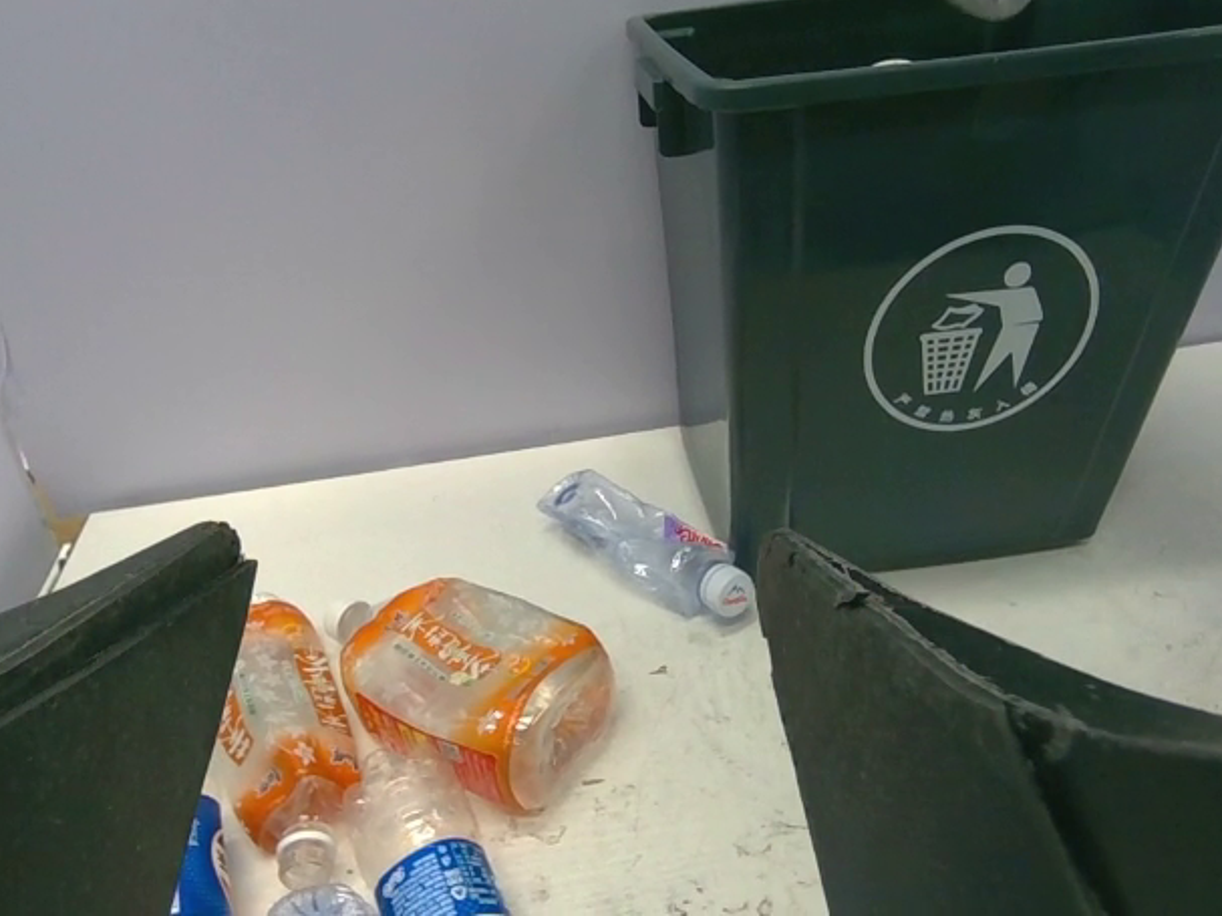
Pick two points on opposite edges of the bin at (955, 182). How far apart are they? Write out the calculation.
Real size ~ 38.5 cm
Edges: (975, 19), (1035, 547)
Size in the image = sqrt((1035 - 975)**2 + (547 - 19)**2) = 531 px
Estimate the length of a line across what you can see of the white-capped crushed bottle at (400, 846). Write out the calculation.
Real size ~ 5.9 cm
Edges: (359, 862), (473, 821)
Size in the image = sqrt((473 - 359)**2 + (862 - 821)**2) = 121 px
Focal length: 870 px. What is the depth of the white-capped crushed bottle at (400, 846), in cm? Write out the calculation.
Depth = focal length * real size / size in the image = 870 * 5.9 / 121 = 42.4 cm
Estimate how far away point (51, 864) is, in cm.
8.9
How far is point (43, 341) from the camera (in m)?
0.696
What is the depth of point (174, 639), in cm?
11.8
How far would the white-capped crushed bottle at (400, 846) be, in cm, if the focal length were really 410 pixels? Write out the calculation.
Depth = focal length * real size / size in the image = 410 * 5.9 / 121 = 20.0 cm
